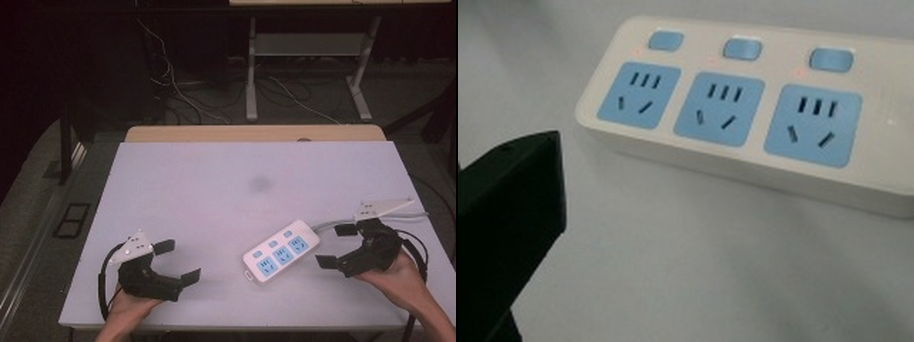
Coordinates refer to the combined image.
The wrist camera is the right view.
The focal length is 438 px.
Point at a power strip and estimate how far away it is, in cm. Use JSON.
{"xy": [772, 113], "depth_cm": 18.5}
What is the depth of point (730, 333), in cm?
17.3
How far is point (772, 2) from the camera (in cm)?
25.8
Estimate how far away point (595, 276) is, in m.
0.199
